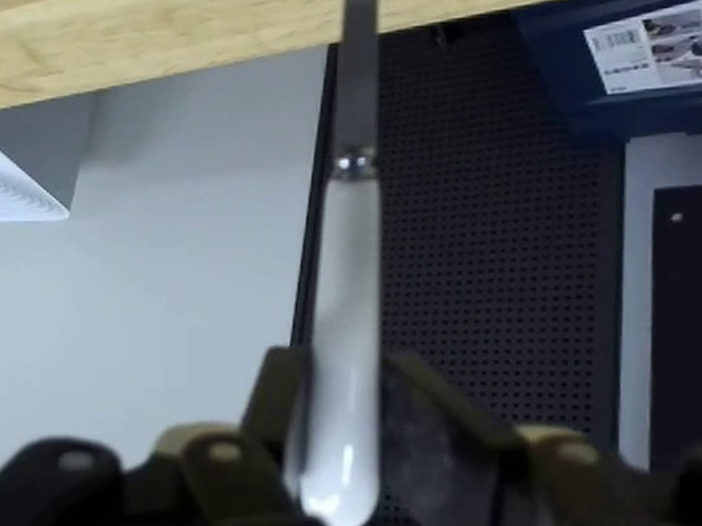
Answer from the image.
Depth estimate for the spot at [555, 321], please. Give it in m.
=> 0.902
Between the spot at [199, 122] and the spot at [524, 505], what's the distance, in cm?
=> 112.8
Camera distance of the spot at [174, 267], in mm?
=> 1170
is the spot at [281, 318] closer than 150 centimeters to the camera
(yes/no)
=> yes
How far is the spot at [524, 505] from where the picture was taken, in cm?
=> 12.2
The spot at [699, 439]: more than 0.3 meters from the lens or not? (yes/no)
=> yes
